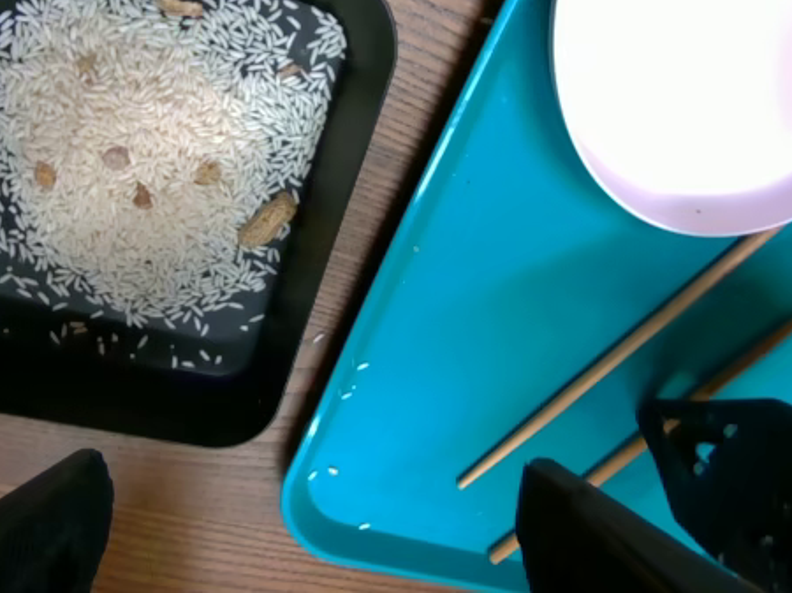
How much up or down, in gripper terms, separates the jaws' aim from the white plate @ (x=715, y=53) in centimetres?
Up by 5.2 centimetres.
the depth at the white plate in centimetres?
24.0 centimetres.
In this picture, the white plate is left of the gripper or right?
Right.
